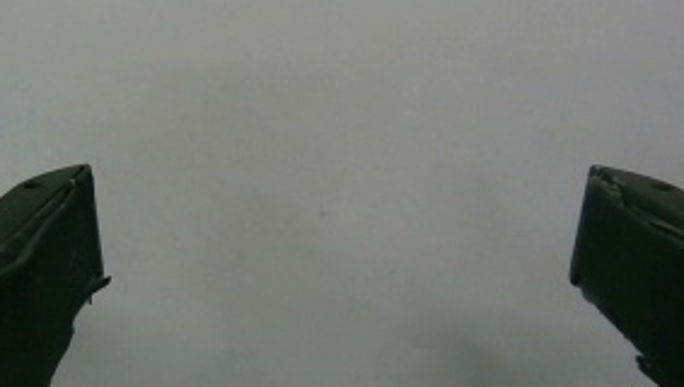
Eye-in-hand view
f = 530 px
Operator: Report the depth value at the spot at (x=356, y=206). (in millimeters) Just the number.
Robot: 146
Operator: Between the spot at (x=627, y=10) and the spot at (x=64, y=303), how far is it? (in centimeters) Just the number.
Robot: 20.5
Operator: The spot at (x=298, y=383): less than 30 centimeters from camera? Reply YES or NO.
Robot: YES
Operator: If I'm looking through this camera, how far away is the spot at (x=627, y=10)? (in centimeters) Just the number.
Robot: 19.6
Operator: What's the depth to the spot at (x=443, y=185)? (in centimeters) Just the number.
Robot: 15.3
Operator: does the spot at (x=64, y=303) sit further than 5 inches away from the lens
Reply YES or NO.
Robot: NO
